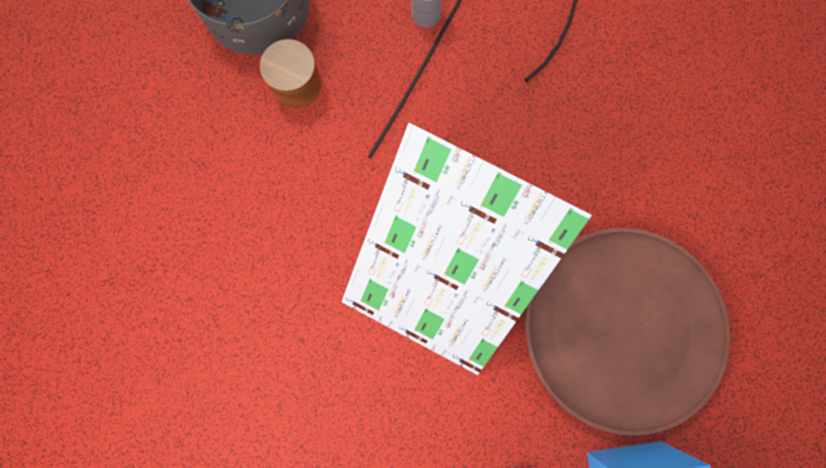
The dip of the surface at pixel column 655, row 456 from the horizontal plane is 90°.
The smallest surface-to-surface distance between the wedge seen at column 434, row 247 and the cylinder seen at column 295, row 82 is 12.7 cm.
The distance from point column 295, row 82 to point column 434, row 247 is 21.3 cm.
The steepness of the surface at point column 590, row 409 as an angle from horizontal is 25°.
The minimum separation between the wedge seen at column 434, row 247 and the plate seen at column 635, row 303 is 0.7 cm.
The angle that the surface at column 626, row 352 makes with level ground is 0°.
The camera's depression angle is 81°.
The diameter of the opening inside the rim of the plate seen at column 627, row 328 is 18.3 cm.
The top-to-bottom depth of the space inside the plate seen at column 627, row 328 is 1.5 cm.
